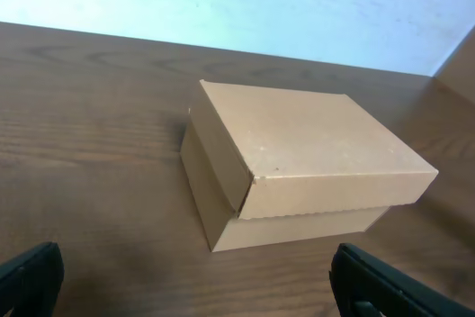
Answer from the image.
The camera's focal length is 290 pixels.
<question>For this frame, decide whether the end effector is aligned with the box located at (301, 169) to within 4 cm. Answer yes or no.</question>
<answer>No</answer>
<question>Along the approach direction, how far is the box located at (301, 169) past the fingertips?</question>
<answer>Around 11.9 cm</answer>
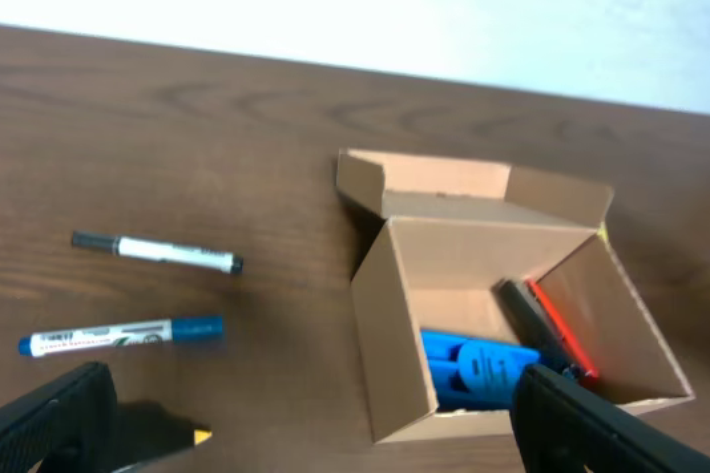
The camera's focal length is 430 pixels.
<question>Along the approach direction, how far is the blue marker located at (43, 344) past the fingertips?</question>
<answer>Around 16.2 cm</answer>
